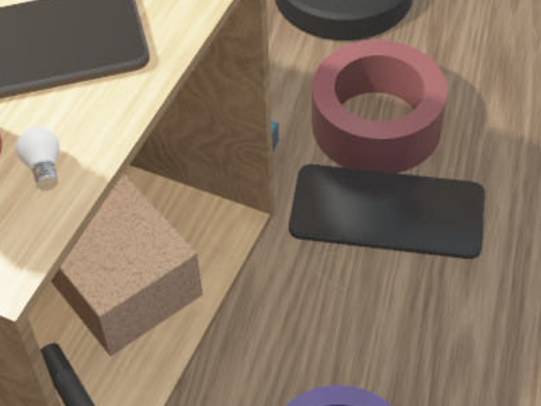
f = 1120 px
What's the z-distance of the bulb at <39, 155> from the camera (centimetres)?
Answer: 59.2 cm
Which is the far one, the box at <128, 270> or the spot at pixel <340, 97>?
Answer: The spot at pixel <340, 97>
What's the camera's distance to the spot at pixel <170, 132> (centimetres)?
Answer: 89.4 cm
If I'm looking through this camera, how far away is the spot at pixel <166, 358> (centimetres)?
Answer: 84.5 cm
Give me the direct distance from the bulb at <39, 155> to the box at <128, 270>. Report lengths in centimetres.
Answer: 24.3 cm
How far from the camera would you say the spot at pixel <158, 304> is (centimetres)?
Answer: 84.2 cm
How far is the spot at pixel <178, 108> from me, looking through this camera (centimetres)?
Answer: 86.4 cm
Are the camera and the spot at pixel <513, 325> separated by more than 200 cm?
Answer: No
